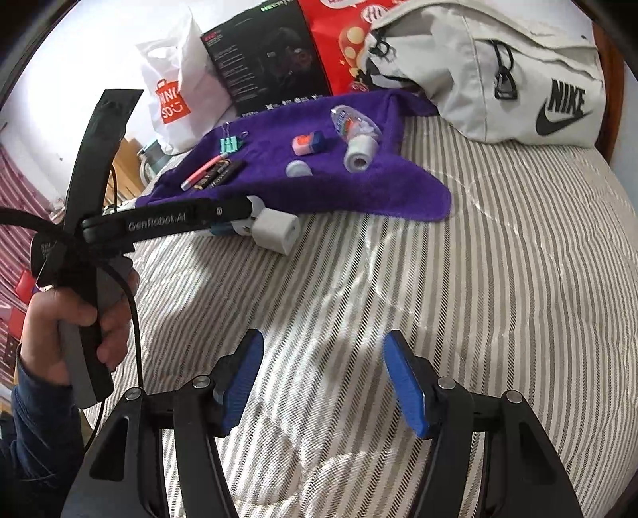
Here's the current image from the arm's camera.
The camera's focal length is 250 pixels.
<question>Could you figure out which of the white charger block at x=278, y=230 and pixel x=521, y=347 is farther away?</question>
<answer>the white charger block at x=278, y=230</answer>
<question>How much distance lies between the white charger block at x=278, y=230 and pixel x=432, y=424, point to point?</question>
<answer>156 mm</answer>
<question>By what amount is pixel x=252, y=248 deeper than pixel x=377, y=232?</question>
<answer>32 mm</answer>
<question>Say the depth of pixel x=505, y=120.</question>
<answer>163 mm</answer>
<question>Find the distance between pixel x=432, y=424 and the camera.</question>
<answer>59 mm</answer>
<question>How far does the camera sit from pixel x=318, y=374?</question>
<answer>136 mm</answer>
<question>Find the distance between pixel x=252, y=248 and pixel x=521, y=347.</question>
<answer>220 mm</answer>
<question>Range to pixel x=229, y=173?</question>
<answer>280 mm</answer>
